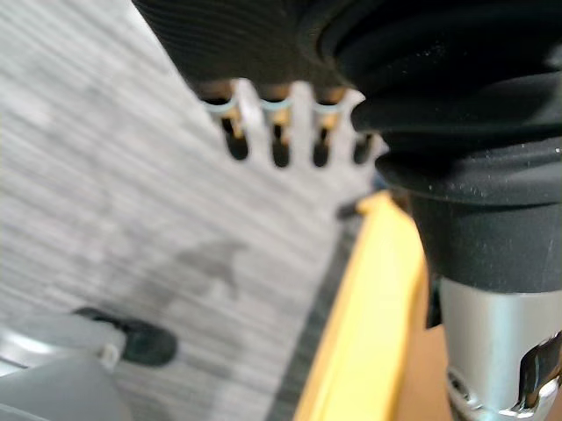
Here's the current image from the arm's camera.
Between the spot at pixel (467, 354) and the spot at pixel (305, 182), the one lying at greater depth is the spot at pixel (305, 182).
In this photo, of the grey floor @ (105, 220) and the spot at pixel (258, 355), the more distant one is the spot at pixel (258, 355).
The distance of the spot at pixel (281, 158) from the spot at pixel (74, 309) is about 19 inches.
